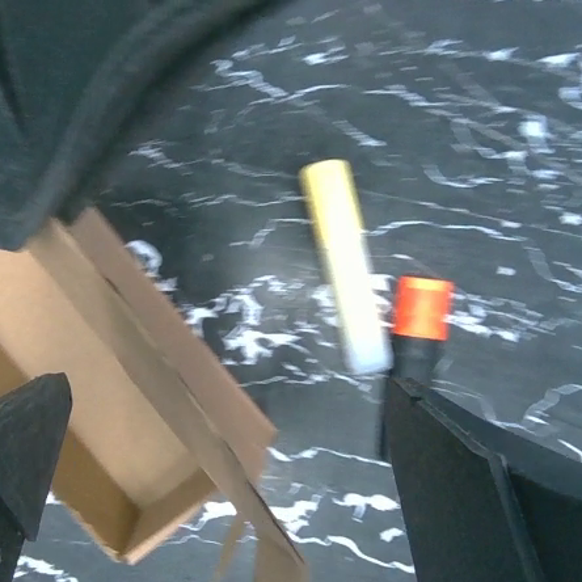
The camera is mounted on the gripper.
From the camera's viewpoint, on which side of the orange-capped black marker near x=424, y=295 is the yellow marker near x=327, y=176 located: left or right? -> left
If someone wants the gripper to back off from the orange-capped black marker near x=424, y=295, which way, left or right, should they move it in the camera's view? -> left
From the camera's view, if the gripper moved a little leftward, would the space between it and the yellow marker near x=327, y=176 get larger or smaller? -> larger
